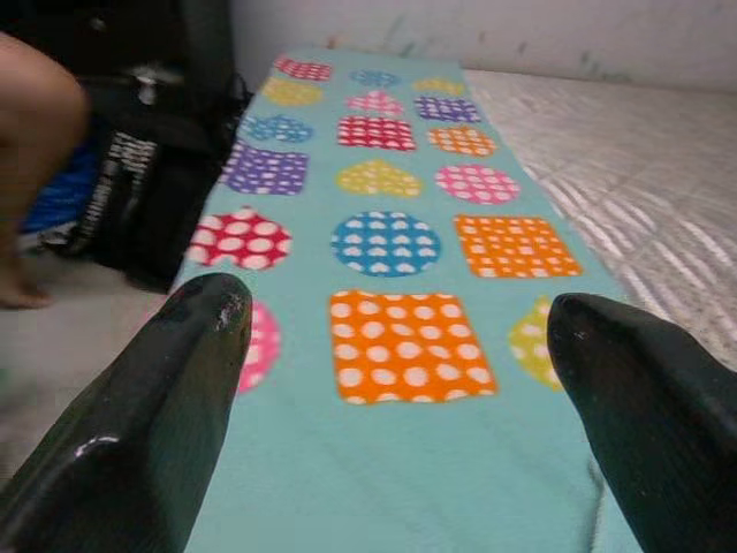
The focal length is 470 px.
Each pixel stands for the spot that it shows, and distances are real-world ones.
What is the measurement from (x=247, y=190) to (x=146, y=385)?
60.1 cm

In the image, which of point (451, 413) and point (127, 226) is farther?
point (127, 226)

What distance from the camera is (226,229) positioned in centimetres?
55.4

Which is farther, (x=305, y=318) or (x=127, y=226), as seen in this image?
(x=127, y=226)

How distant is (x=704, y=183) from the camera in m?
0.80

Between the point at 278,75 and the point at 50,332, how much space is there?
2.339 feet

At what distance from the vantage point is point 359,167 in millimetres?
727

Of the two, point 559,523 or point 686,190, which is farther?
point 686,190

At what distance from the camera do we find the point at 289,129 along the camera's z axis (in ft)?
2.66

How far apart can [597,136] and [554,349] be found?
993 mm

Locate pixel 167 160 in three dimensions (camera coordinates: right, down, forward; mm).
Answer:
(-436, -243, 999)

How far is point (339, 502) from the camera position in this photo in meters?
0.30

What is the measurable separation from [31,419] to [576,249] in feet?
3.01

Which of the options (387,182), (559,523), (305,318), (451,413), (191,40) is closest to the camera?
(559,523)

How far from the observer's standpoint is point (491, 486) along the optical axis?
320 mm

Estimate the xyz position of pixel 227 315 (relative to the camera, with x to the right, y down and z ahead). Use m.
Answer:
(-0.026, 0.007, 0.085)

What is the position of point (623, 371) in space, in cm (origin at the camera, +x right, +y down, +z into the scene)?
(4.0, 1.6, 7.4)

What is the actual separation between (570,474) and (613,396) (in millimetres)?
300

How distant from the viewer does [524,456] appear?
0.34 m

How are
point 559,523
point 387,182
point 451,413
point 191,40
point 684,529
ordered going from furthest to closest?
point 191,40, point 387,182, point 451,413, point 559,523, point 684,529

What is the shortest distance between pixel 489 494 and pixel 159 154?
0.95m

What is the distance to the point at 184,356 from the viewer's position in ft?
0.22

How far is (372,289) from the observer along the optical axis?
49.0cm
